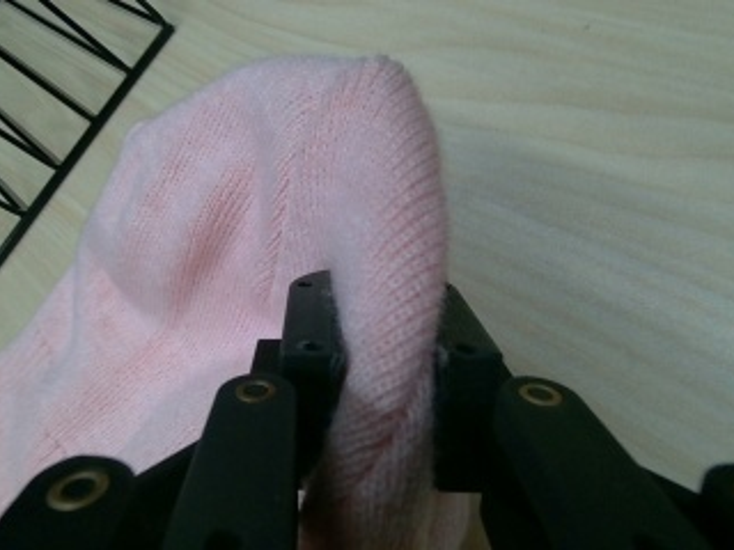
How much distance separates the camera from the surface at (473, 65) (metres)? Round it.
0.19 m
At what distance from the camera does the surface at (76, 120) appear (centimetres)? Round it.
26 cm
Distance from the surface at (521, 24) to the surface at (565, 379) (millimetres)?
127 mm
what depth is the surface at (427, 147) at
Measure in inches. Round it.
3 in
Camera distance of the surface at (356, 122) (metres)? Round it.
0.09 m
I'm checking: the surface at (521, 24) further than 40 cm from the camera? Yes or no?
No
